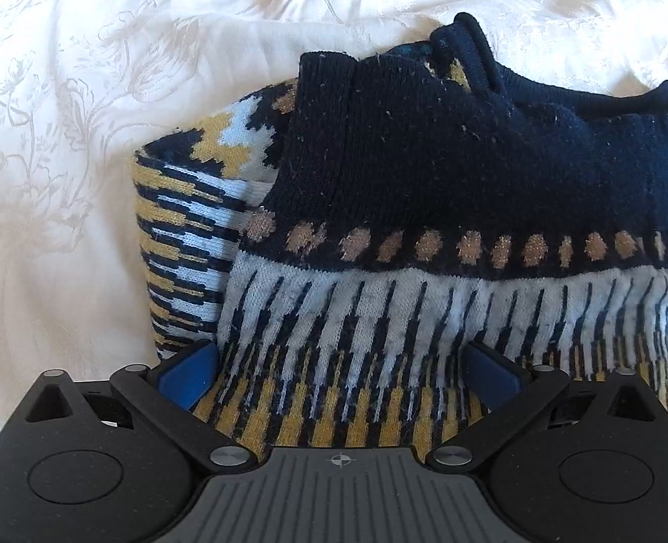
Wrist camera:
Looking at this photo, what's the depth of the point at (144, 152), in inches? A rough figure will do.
I'd say 5 inches.

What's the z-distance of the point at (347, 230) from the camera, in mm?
It's 134 millimetres away.

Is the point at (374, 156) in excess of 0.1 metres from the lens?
yes

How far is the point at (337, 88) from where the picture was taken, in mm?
I'd say 131 millimetres.

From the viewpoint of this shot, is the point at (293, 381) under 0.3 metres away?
yes

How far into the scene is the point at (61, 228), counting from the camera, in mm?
I'd estimate 157 millimetres.

